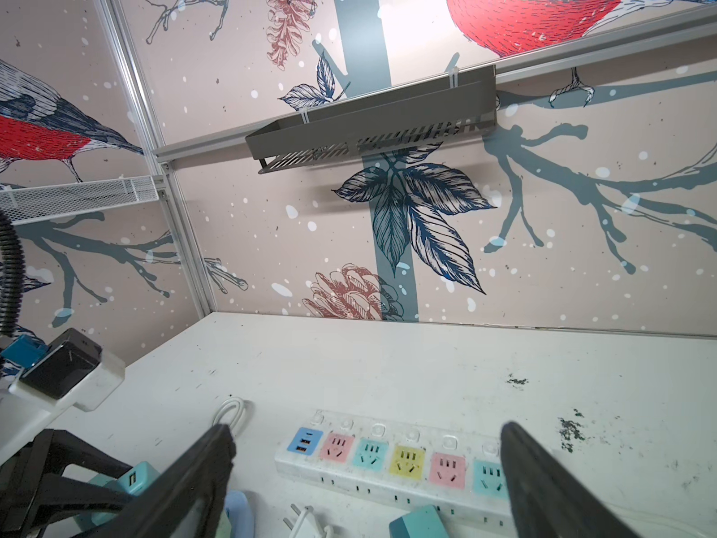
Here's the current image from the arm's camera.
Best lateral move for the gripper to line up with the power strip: right.
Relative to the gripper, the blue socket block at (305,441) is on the left.
